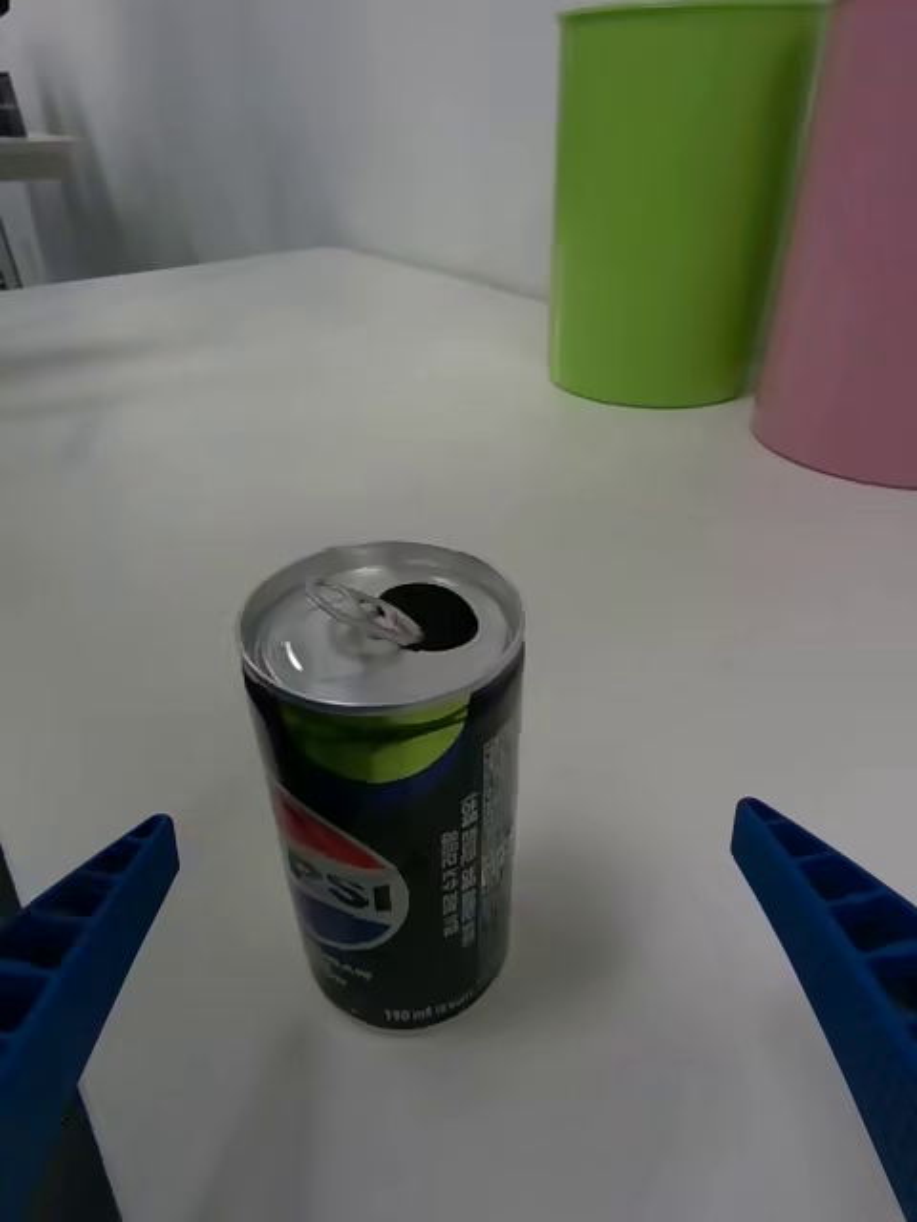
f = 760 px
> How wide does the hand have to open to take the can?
1.9 inches.
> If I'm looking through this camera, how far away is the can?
5.0 inches.
